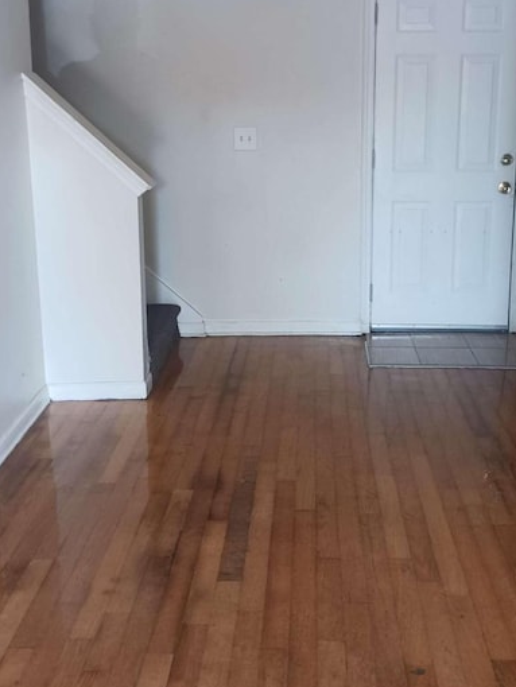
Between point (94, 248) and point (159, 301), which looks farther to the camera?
point (159, 301)

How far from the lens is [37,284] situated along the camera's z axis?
11.9 ft

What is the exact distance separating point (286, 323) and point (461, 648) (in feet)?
8.81

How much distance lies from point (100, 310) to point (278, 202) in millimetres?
1259

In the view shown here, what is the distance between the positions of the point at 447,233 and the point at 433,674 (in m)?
2.83

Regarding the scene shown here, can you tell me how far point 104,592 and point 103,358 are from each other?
1531mm

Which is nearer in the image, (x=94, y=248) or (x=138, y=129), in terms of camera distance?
(x=94, y=248)

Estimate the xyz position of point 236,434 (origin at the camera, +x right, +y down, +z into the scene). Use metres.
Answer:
(-0.09, 0.37, 3.37)

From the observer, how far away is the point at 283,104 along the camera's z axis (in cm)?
423

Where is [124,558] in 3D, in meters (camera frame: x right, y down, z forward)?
(-0.40, 0.64, 2.53)

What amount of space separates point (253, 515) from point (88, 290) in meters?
1.42

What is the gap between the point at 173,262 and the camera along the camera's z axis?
452 cm

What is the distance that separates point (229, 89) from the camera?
4.23m

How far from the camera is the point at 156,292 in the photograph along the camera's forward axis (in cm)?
462

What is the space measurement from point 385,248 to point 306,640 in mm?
2699

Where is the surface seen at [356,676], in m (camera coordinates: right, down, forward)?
(0.24, 0.80, 2.02)

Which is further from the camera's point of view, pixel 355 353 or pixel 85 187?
pixel 355 353

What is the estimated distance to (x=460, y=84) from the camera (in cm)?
415

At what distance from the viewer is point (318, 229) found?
14.5ft

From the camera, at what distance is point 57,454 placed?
3.25 metres

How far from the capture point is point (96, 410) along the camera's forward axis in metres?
3.67
